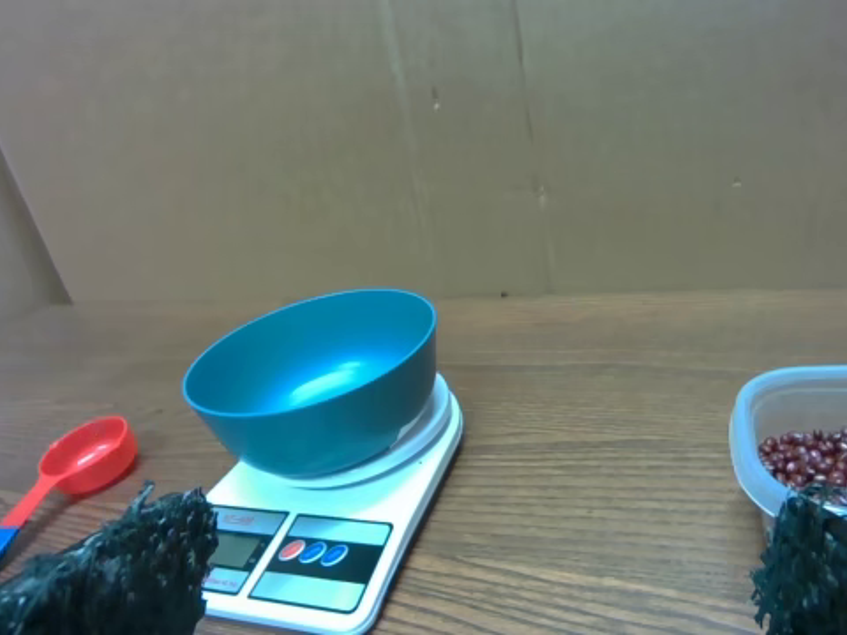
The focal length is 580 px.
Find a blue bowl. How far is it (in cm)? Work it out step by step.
Pixel: (318, 425)
Edges: (206, 423), (434, 347)
Span in the image = √((434 − 206)² + (423 − 347)²) = 240 px
Physical span ≈ 13.7 cm
Distance = focal length × physical span ÷ span in the image = 580 × 13.7 ÷ 240 = 33.1 cm
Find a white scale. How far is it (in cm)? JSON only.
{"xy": [314, 535], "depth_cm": 33.6}
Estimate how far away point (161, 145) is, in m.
0.72
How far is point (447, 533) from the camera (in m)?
0.35
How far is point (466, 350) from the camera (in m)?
0.56
